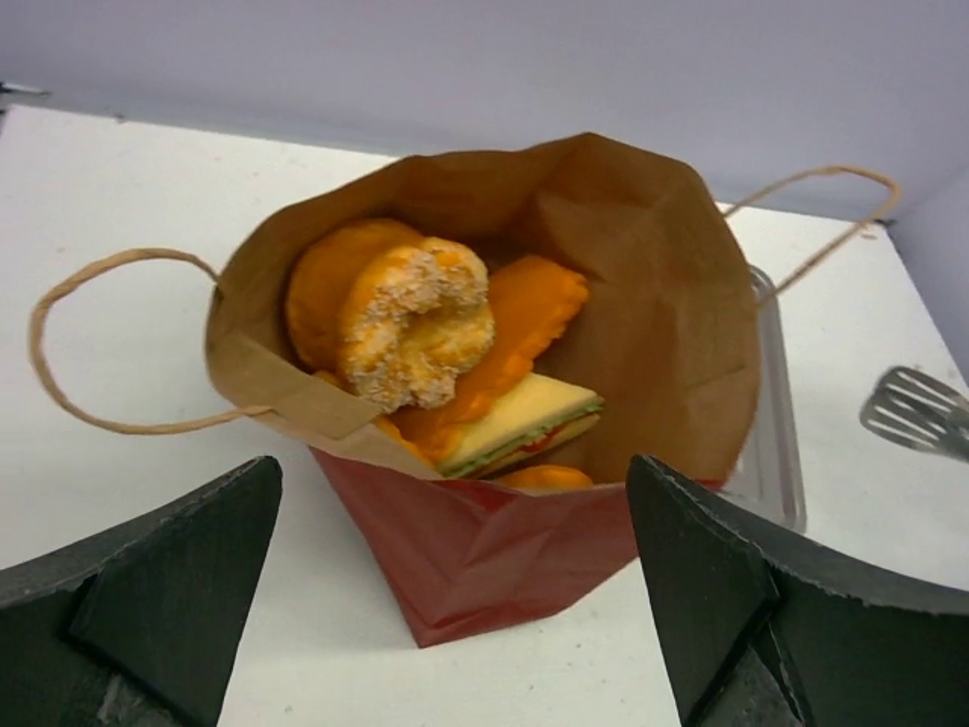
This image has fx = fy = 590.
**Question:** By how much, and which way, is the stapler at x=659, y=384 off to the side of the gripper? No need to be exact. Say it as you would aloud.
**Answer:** no stapler in this image

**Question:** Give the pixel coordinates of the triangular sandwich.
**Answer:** x=530, y=417

